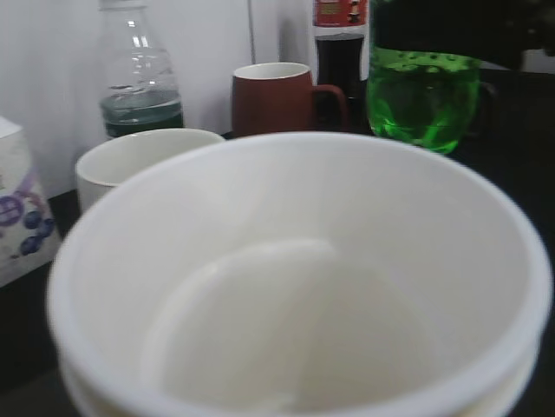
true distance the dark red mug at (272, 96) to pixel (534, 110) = 0.31 m
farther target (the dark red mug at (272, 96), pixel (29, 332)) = The dark red mug at (272, 96)
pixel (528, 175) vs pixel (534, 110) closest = Pixel (528, 175)
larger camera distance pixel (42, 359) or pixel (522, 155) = Pixel (522, 155)
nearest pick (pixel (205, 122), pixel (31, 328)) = Pixel (31, 328)
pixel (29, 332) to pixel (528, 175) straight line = 0.37 m
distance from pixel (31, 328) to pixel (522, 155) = 0.39 m
